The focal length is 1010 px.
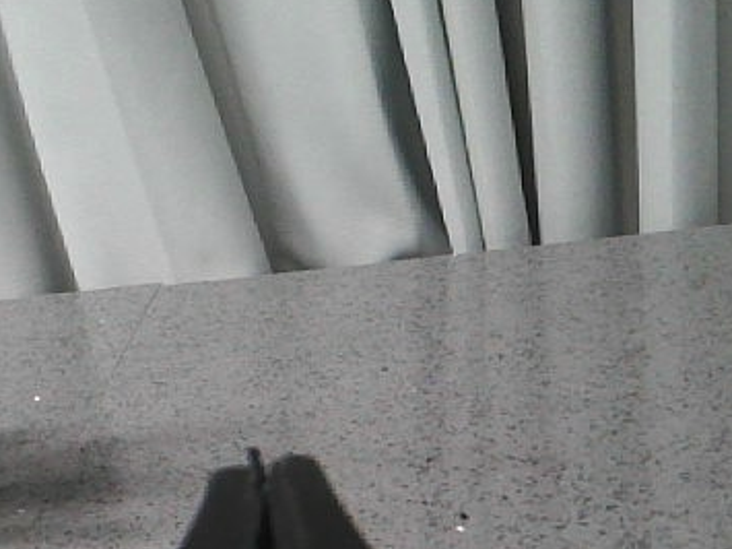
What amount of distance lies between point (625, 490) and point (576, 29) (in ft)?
0.955

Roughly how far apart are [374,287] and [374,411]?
134mm

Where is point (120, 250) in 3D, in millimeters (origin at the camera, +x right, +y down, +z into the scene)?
(-158, -15, 641)

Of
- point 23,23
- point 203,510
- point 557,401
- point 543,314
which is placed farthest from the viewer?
point 23,23

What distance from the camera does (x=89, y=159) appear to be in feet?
2.019

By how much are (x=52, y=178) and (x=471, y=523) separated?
1.219 ft

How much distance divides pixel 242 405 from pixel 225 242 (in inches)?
6.71

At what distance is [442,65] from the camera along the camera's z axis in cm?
59.7

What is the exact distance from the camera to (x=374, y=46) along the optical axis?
60.8cm

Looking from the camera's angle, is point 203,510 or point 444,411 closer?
point 203,510

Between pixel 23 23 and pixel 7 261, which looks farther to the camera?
pixel 7 261

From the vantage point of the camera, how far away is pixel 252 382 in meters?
0.510

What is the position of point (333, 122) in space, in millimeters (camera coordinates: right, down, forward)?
(-21, -95, 635)

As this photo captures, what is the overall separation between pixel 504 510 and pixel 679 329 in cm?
16.1

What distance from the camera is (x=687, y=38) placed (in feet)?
1.890

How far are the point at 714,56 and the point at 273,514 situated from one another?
55.2 cm

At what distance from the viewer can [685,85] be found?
589 mm

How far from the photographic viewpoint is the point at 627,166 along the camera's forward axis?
635mm

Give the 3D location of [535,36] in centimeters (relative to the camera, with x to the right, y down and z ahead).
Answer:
(9.7, -13.7, 59.4)

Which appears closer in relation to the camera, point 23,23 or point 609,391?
point 609,391

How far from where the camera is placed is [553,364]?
49.0 cm

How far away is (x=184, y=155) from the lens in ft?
1.991

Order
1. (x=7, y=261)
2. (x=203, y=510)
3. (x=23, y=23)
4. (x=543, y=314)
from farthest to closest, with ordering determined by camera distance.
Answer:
1. (x=7, y=261)
2. (x=23, y=23)
3. (x=543, y=314)
4. (x=203, y=510)
